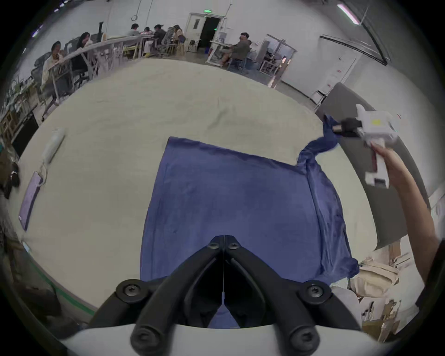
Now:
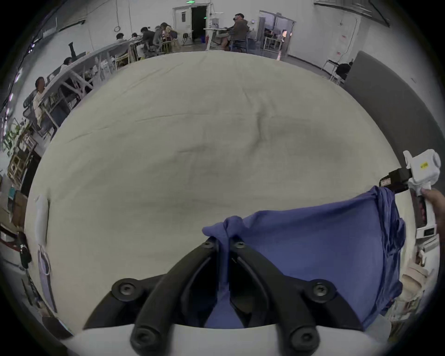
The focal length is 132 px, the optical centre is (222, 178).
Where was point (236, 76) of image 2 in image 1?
[217, 90]
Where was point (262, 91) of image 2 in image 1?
[231, 101]
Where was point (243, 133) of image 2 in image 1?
[207, 119]
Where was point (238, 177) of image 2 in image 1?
[198, 135]
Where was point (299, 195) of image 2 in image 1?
[231, 150]
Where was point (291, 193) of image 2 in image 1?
[226, 148]
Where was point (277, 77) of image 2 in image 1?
[248, 95]
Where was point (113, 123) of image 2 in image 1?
[130, 99]
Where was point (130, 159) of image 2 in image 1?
[142, 119]
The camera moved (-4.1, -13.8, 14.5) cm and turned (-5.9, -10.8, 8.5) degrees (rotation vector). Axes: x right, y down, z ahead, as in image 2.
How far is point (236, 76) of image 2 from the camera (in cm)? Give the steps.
In image 1: (217, 90)
Lens distortion: too large to triangulate
Depth by eye ≈ 35.6 cm
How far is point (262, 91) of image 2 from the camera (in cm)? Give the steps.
In image 1: (231, 101)
Lens distortion: too large to triangulate
Depth by eye ≈ 31.2 cm
